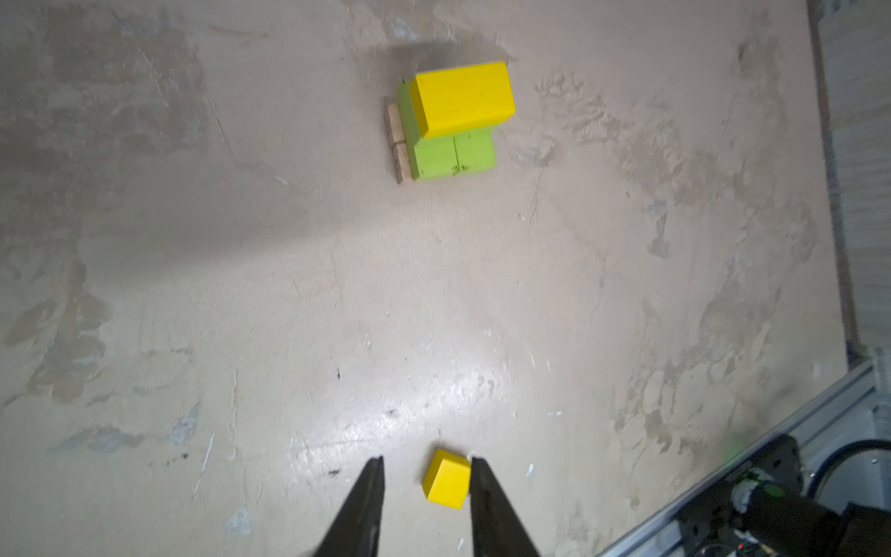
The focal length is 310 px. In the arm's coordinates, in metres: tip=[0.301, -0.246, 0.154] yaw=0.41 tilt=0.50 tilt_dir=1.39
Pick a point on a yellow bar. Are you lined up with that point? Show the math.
Yellow bar: at (463, 99)
Spot straight below the gripper: (368, 332)
Offset right in the image ~ 0.052 m
Offset up in the image ~ 0.139 m
Image right, in the arm's axes = (cos(yaw), sin(yaw)) = (cos(0.41), sin(0.41)) = (0.917, 0.399)
Image up, in the arm's axes = (-sin(yaw), cos(yaw)) = (-0.399, 0.917)
Move = offset right * image right + offset up * image up = 0.052 * (0.917, 0.399) + 0.139 * (-0.399, 0.917) = (-0.008, 0.148) m
Goal = tip + move = (0.301, -0.246) + (-0.008, 0.148) = (0.293, -0.098) m
Distance to move = sqrt((-0.008)**2 + 0.148**2) = 0.148 m
Lined up (within 0.02 m)? 0.148 >= 0.02, so no
